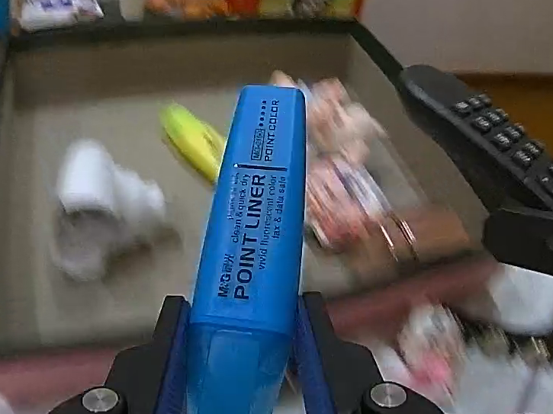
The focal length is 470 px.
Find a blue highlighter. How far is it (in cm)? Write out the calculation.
Pixel: (252, 235)
Edges: (201, 256), (300, 271)
Size in the image = √((300 − 201)² + (271 − 256)²) = 100 px
Real size ≈ 2.5 cm
Depth = focal length × real size / size in the image = 470 × 2.5 / 100 = 11.8 cm
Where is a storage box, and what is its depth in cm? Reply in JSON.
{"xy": [371, 45], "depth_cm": 35.1}
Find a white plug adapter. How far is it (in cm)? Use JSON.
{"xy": [96, 213], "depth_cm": 21.9}
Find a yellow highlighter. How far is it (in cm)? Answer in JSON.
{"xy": [191, 136], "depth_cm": 29.6}
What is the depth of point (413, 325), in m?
0.215
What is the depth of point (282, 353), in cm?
10.7
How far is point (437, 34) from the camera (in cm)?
155.7
